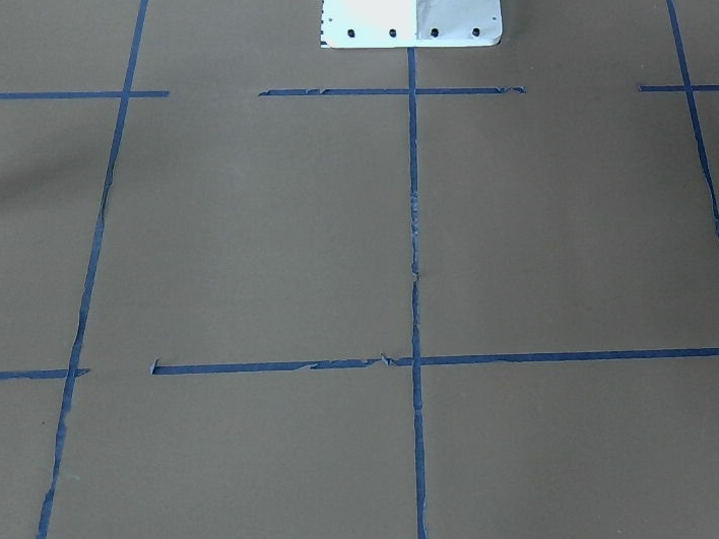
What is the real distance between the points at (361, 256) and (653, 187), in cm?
40.6
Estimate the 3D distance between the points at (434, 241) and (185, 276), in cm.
31.2
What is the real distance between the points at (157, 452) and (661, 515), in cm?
56.3
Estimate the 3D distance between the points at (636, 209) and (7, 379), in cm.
79.2
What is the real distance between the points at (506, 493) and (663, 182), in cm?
47.0
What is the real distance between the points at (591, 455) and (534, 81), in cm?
53.2
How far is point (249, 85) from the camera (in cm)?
98.8
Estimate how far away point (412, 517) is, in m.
0.765
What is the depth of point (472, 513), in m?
0.766
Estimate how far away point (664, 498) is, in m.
0.782
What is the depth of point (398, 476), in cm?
78.0
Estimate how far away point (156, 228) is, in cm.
88.9
